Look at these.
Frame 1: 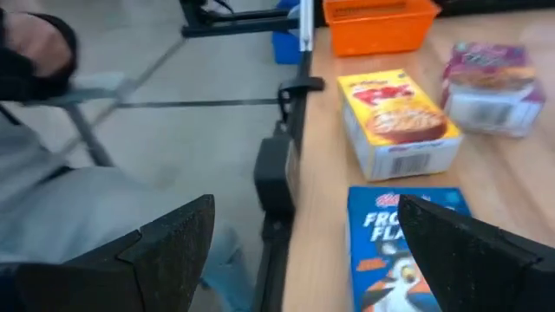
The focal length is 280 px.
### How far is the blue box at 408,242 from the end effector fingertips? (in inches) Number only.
1.5

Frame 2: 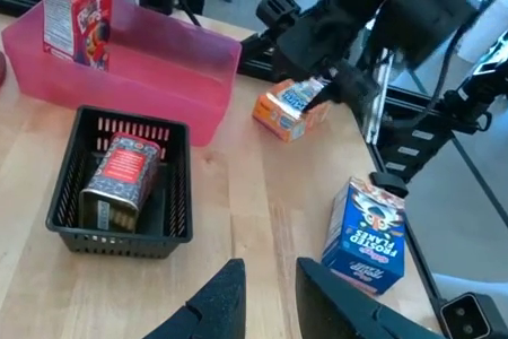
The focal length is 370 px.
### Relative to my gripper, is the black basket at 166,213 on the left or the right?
left

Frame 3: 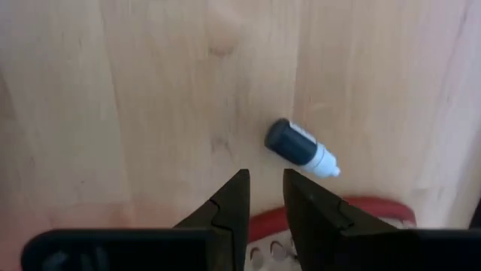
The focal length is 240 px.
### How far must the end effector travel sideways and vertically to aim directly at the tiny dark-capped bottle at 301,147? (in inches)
right: 0.8 / up: 0.2

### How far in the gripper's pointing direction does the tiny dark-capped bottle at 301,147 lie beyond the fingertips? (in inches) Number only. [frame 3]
0.9

